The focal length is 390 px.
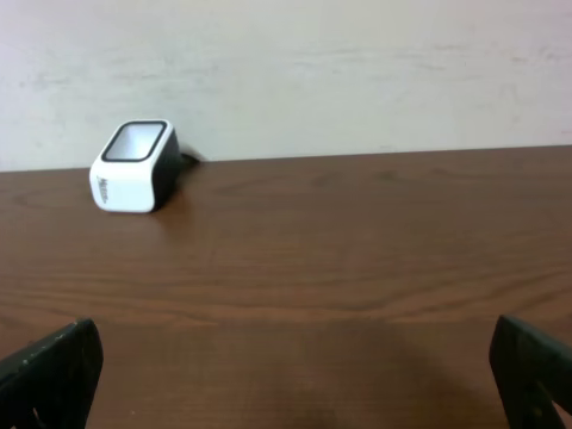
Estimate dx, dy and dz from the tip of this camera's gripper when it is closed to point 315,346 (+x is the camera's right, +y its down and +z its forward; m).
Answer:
(0.021, 0.066, 0.201)

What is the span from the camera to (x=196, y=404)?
0.863 feet

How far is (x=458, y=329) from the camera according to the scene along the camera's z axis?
297 mm

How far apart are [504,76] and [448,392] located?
0.455m

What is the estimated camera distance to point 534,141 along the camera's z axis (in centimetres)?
56.8

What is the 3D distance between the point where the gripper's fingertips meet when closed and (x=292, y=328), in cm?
22.5

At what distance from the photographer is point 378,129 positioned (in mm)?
576

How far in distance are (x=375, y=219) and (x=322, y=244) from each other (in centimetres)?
7.5

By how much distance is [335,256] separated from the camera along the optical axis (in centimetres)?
38.5

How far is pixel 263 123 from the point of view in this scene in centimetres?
58.5

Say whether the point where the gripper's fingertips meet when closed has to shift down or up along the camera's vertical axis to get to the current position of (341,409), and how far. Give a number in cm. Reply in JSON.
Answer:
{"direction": "down", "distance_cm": 9.3}

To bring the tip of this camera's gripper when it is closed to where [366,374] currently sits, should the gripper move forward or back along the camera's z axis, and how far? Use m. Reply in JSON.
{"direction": "forward", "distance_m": 0.176}

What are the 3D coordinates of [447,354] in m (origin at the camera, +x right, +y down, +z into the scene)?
(0.117, 0.102, 0.278)

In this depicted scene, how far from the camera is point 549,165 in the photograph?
51.0cm

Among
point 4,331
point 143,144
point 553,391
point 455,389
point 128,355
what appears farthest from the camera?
point 143,144

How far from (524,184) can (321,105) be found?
289 millimetres

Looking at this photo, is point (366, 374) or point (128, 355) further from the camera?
point (128, 355)

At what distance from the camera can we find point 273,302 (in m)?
0.339

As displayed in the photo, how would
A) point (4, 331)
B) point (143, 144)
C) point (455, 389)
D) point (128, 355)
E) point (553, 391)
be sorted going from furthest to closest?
point (143, 144)
point (4, 331)
point (128, 355)
point (455, 389)
point (553, 391)

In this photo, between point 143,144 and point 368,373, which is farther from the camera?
point 143,144

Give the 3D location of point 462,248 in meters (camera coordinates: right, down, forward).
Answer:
(0.175, 0.034, 0.380)

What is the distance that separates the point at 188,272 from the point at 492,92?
476 millimetres

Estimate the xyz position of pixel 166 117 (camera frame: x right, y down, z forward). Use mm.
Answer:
(-183, -148, 591)

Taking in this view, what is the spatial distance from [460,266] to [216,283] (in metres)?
0.230

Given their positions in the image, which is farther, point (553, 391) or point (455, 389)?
point (455, 389)

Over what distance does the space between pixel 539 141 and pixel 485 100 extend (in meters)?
0.110

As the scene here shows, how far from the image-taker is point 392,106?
558 mm
